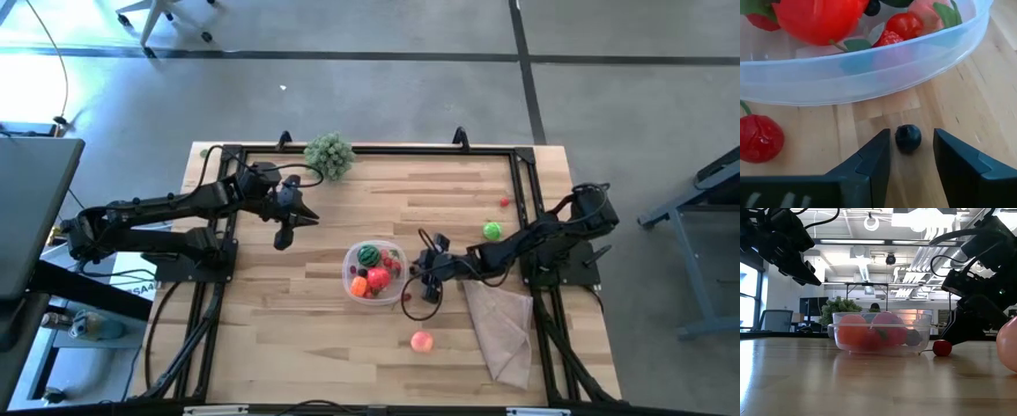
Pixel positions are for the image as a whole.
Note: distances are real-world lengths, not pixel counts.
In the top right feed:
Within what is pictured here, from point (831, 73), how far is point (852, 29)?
0.057 meters

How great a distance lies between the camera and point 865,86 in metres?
0.090

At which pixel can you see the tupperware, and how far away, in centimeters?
(881, 68), 8.2 centimeters

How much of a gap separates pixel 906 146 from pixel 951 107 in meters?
0.042

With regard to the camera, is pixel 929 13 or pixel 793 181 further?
pixel 929 13

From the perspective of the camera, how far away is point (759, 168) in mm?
111

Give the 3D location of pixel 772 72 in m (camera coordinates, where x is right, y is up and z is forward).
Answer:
(-0.042, 0.013, 0.079)

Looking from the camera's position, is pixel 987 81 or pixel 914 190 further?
pixel 987 81

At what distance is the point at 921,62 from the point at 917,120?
0.047 meters

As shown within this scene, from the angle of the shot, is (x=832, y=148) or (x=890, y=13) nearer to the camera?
(x=832, y=148)

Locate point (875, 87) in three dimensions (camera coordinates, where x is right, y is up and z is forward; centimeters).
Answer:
(-0.1, 0.8, 9.1)

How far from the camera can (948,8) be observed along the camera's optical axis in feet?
0.334

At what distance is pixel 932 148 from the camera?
4.35 inches

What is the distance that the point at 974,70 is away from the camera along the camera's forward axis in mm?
134

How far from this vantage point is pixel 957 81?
5.13 inches

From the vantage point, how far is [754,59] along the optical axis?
0.473 ft

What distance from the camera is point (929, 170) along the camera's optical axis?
0.105 meters

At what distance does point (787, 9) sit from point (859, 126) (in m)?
0.078

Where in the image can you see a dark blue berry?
(908, 138)
